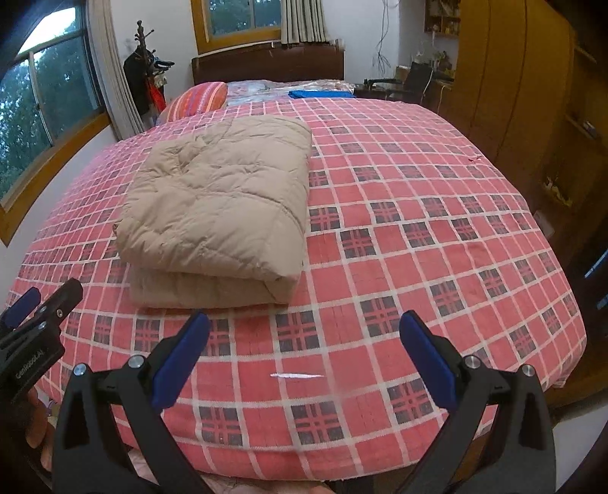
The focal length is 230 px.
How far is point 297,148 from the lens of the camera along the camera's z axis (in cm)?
31.4

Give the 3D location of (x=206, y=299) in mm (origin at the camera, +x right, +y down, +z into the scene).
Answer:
(-113, 55, 244)

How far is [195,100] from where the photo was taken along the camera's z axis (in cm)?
126.3

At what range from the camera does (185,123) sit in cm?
68.9

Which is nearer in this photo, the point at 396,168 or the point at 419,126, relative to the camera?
the point at 396,168

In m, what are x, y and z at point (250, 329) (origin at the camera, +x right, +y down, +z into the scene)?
(-0.061, 0.087, 0.243)

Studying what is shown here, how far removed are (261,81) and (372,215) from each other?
2.580 m

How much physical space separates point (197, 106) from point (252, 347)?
5.367 ft

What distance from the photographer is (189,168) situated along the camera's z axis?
28.3cm

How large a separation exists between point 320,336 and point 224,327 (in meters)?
0.108

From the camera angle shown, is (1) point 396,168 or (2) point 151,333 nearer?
(2) point 151,333

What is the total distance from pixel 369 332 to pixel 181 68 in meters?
3.335

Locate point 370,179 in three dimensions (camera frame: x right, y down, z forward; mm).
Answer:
(113, -124, 386)

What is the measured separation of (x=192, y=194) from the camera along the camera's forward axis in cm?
24.7

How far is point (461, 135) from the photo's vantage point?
1.737ft

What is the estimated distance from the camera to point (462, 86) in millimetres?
1230

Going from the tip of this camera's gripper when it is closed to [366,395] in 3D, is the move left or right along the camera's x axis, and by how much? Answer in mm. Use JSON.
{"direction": "right", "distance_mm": 58}

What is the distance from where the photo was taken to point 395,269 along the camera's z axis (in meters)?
0.280

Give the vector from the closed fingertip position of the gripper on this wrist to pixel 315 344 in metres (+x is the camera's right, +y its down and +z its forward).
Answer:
(0.009, 0.062, 0.101)

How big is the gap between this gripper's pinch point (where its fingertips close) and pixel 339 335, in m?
0.124

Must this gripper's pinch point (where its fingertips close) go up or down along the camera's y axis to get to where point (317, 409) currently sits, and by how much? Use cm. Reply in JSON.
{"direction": "down", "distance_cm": 11.7}

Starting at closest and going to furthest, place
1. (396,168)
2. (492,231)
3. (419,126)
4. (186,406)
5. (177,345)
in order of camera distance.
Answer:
1. (177,345)
2. (186,406)
3. (492,231)
4. (396,168)
5. (419,126)

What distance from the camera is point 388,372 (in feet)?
0.675

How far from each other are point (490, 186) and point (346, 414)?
51.3 centimetres

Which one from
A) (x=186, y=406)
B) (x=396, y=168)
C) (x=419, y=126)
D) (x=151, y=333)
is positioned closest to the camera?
(x=186, y=406)

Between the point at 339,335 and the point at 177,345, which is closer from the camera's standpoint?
the point at 177,345

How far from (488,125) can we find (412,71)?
116.6 centimetres
